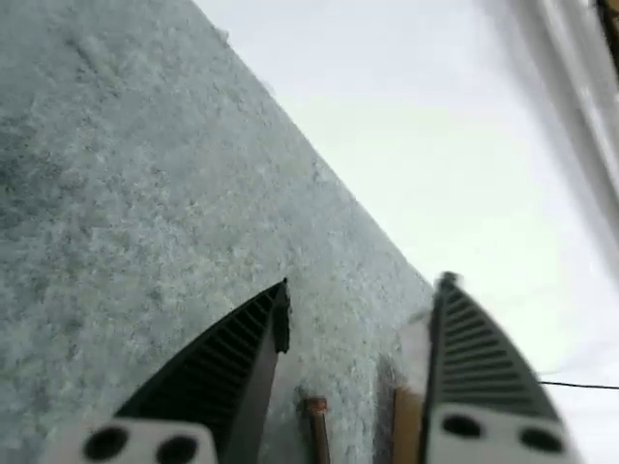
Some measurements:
From the viewpoint of this shot, is the spot at pixel [387, 137] under 1000 millimeters away?
Options: Yes | No
-> Yes
Is the spot at pixel [10, 395] less than 400 millimeters away from where the picture was taken?
Options: Yes | No
-> Yes
What's the straight distance from the spot at pixel [10, 395] over to the spot at pixel [326, 20]?
Options: 362 millimeters | 184 millimeters
-> 362 millimeters
distance from the spot at pixel [161, 133] to the spot at pixel [76, 86]?
Options: 120 millimeters | 81 millimeters | 179 millimeters | 54 millimeters
-> 54 millimeters
